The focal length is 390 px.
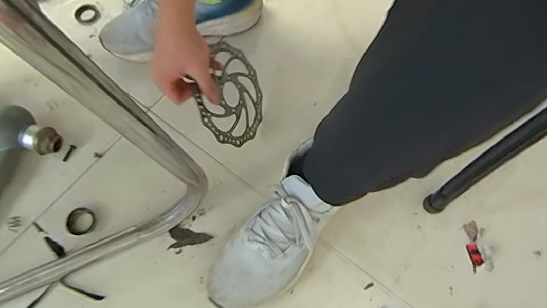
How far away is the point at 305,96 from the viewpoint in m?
0.672

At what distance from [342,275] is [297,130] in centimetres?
23.7

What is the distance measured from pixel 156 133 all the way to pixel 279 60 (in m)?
0.398

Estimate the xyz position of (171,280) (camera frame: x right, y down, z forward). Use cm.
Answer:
(-14.1, 17.6, 54.2)

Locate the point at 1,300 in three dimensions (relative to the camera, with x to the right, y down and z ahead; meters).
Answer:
(-0.359, 0.193, 0.515)

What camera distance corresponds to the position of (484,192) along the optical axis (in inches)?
22.54

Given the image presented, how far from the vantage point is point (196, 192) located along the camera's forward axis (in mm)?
517

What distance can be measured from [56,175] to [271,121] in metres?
0.345

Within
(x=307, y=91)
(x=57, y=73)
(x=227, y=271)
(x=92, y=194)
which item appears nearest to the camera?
(x=57, y=73)

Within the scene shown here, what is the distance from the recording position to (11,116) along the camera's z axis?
587 mm

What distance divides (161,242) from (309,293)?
221mm

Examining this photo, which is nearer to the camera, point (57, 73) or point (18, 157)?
point (57, 73)

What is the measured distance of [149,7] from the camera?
62.6 centimetres

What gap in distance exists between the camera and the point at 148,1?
2.064 ft

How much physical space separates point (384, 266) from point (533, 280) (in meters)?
0.201

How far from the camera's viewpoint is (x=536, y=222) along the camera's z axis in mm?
559

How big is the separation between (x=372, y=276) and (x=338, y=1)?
20.19 inches

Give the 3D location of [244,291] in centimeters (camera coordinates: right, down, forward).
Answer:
(-3.5, 16.6, 47.1)

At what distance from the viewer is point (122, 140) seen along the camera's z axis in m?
0.626

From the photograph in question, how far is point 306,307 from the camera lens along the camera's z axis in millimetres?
524

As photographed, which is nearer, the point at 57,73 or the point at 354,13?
the point at 57,73

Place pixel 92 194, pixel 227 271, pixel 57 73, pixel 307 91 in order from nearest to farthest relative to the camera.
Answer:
pixel 57 73
pixel 227 271
pixel 92 194
pixel 307 91

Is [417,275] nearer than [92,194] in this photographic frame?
Yes
